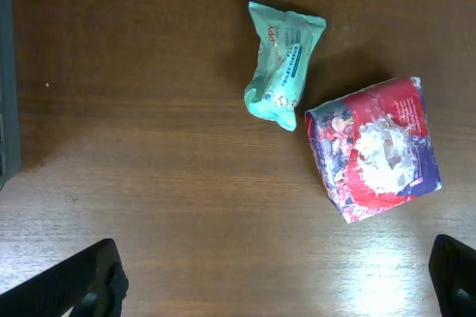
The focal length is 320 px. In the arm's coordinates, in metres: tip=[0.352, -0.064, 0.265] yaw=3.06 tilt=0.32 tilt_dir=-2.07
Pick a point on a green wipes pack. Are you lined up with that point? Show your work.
Green wipes pack: at (288, 30)
Going straight down, the gripper lands at: (244, 135)
Gap right in the image ≈ 0.043 m
Gap up in the image ≈ 0.110 m
Image right, in the arm's axes = (cos(yaw), sin(yaw)) = (cos(3.06), sin(3.06)) = (-0.997, 0.082)
Image up, in the arm's axes = (-sin(yaw), cos(yaw)) = (-0.082, -0.997)
Move = gap right × image right + gap up × image up = 0.043 × (-0.997, 0.082) + 0.110 × (-0.082, -0.997) = (-0.052, -0.106) m
New position = tip + move = (0.352, -0.064) + (-0.052, -0.106) = (0.300, -0.170) m
Distance to move = √((-0.052)² + (-0.106)²) = 0.118 m
Lined up (within 0.02 m)? 0.118 ≥ 0.02, so no
